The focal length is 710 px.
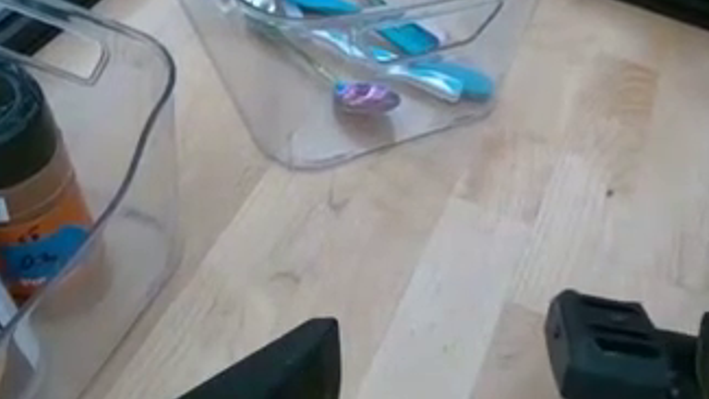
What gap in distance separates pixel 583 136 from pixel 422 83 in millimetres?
109

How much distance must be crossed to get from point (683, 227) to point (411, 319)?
0.164 m

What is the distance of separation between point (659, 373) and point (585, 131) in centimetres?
20.4

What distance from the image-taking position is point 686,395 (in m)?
0.266

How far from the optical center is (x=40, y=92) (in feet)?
0.875

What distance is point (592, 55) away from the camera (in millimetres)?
456

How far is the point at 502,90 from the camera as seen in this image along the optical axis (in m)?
0.429

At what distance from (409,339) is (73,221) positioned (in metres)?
0.149

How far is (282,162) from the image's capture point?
38.7cm

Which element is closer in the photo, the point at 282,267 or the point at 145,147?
the point at 145,147

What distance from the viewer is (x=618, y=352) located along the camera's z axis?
24.4 cm

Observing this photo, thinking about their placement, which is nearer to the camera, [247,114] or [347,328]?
[347,328]

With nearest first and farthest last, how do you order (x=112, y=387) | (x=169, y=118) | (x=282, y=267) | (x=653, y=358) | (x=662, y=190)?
(x=653, y=358) → (x=169, y=118) → (x=112, y=387) → (x=282, y=267) → (x=662, y=190)

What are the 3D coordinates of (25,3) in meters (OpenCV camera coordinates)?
(-0.129, -0.078, 0.299)

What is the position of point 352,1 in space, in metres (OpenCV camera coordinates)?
(0.000, -0.133, 0.481)

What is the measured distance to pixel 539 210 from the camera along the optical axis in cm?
37.2

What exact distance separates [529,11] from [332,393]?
0.306 meters

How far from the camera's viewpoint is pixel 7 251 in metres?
0.285

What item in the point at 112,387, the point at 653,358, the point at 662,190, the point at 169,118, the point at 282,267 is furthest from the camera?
the point at 662,190

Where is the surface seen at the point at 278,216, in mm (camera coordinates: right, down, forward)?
(-37, 9, 364)

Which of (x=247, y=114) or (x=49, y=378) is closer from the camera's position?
(x=49, y=378)

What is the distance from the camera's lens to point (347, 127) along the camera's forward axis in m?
0.378

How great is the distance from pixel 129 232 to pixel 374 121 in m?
0.148
